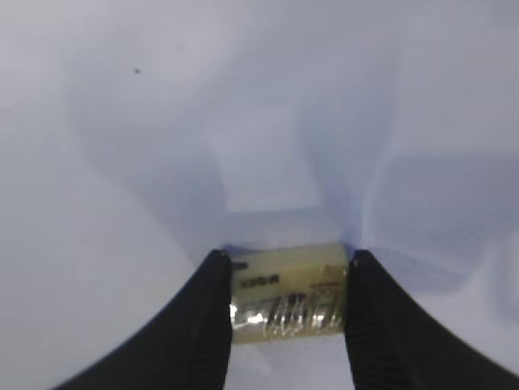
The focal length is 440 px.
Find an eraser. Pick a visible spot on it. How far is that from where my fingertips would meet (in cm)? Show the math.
Where the fingertips would meet: pixel (286, 262), depth ≈ 12.1 cm
Eraser: pixel (287, 304), depth ≈ 11.4 cm
Ahead = object depth − fingertip depth = 11.4 − 12.1 = -0.7 cm
Right of the fingertips ≈ 0.0 cm
Down from the fingertips ≈ 0.9 cm
Total distance = √(ahead² + right² + down²) = √((-0.7)² + 0.0² + 0.9²) = 1.1 cm
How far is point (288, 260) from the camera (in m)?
0.12
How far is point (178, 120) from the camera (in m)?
0.11
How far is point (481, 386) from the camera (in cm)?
6.2
